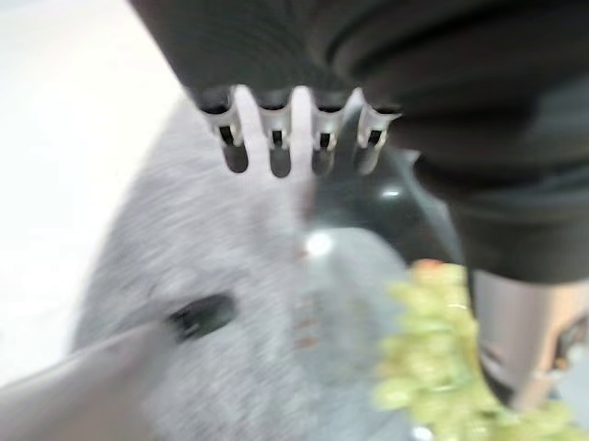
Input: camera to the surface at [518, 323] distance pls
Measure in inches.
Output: 4.4 inches.
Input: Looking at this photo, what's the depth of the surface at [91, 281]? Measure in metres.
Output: 0.557 metres.
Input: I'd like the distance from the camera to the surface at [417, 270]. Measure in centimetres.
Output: 24.6 centimetres.
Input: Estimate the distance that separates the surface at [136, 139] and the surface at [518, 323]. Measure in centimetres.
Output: 75.1 centimetres.
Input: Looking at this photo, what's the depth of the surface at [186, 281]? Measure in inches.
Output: 23.6 inches.
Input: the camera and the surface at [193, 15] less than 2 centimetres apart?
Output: No.
